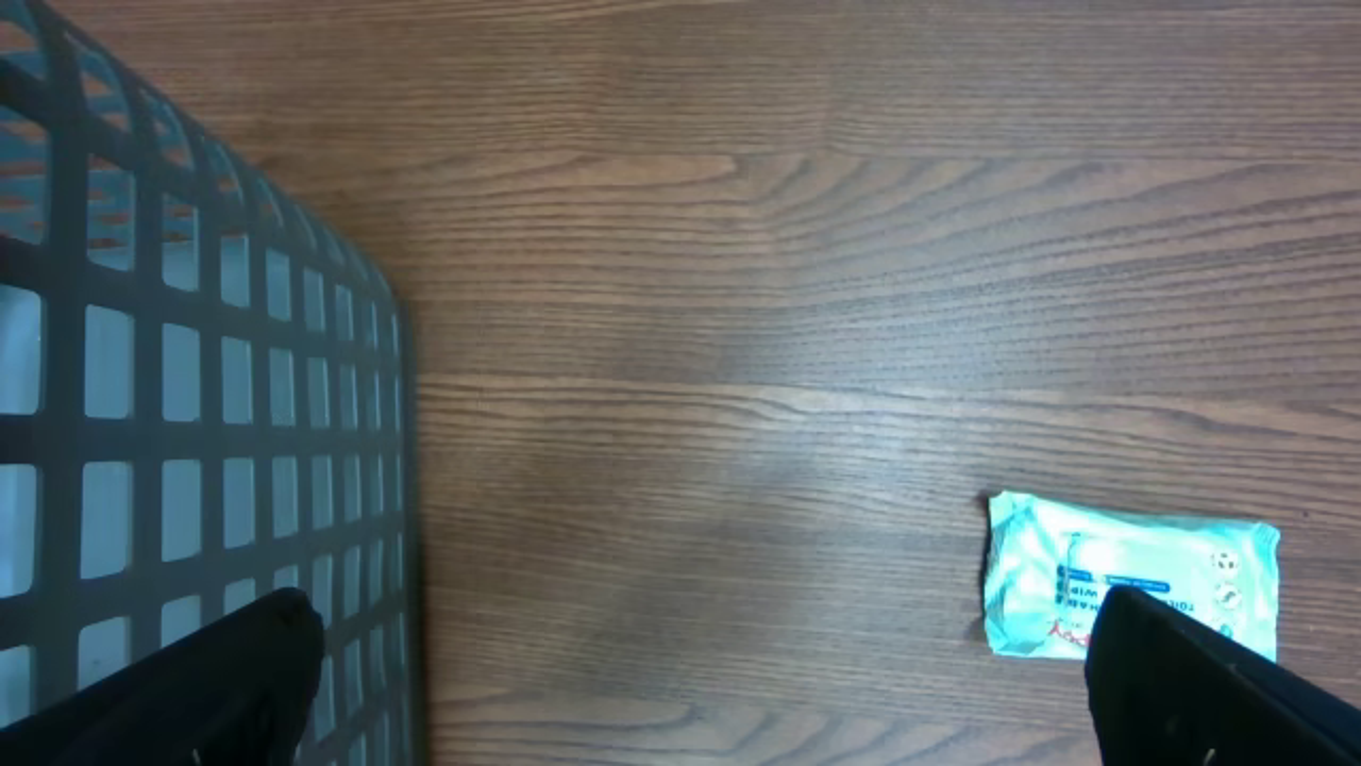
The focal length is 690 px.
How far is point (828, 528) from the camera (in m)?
0.348
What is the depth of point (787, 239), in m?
0.362
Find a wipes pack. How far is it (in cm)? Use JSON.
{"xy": [1070, 550], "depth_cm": 31.4}
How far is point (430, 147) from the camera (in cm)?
38.6
